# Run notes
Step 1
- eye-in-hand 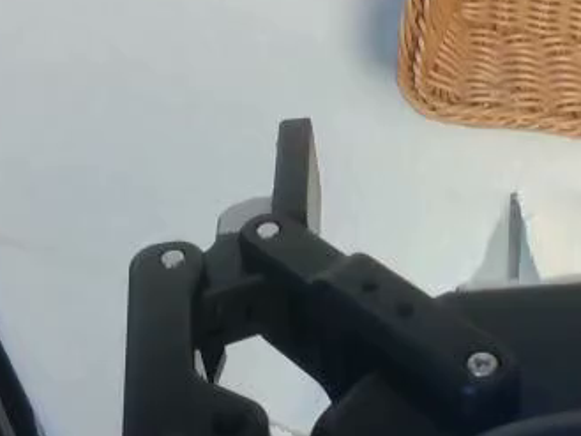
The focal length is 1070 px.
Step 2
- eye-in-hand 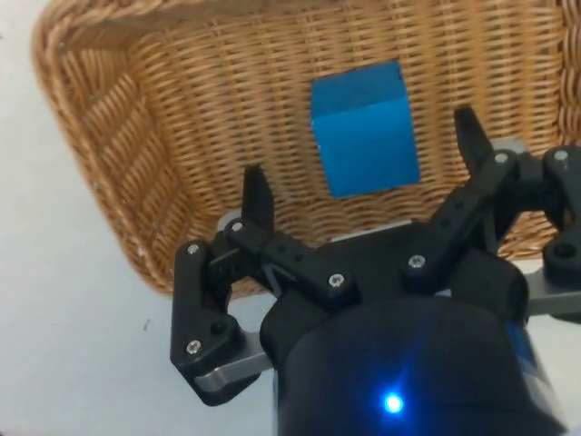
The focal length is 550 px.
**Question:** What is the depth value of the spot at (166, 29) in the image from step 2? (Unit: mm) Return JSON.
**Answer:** {"value_mm": 304}

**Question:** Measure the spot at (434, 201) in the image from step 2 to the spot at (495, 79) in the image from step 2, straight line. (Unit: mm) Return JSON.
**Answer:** {"value_mm": 85}

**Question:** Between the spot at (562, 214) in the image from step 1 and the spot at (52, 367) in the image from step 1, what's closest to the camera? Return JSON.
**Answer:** {"value": "spot at (562, 214) in the image from step 1"}

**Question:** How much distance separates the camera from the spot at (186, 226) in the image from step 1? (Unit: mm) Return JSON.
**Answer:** {"value_mm": 731}

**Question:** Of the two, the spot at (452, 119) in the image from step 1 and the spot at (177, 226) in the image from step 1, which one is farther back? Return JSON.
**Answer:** {"value": "spot at (177, 226) in the image from step 1"}

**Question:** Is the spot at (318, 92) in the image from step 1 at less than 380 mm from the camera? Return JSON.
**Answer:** {"value": false}

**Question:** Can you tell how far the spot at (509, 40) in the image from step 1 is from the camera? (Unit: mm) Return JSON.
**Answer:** {"value_mm": 597}

